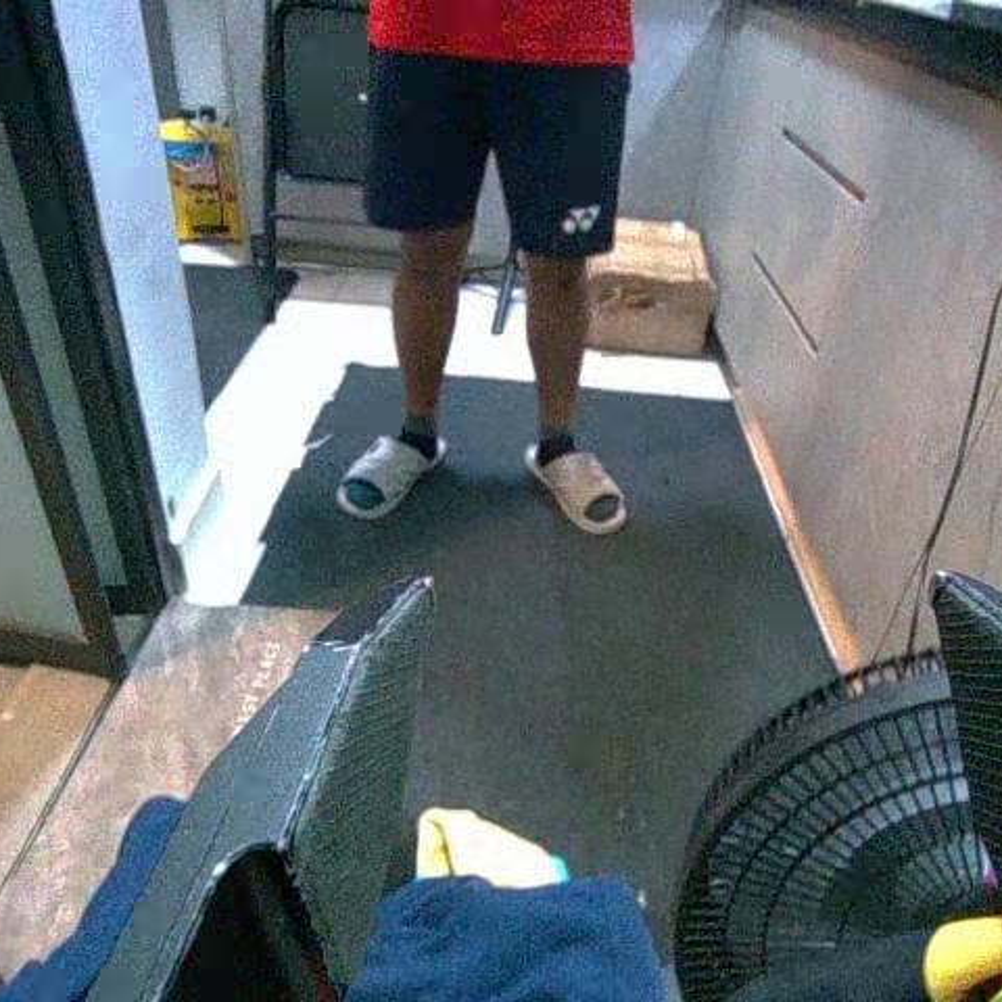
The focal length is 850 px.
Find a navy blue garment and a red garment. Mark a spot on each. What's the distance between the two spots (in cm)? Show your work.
Navy blue garment: pixel (468, 940), depth ≈ 34.1 cm
Red garment: pixel (575, 36), depth ≈ 103.4 cm
Difference in the image plane ≈ 74.6 cm
Depth difference = 103.4 − 34.1 = 69.3 cm
Straight-line distance = √(difference in the image plane² + depth difference²) = √(74.6² + 69.3²) = 101.8 cm
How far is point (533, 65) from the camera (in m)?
1.048
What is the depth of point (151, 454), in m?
1.057
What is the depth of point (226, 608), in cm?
115.9
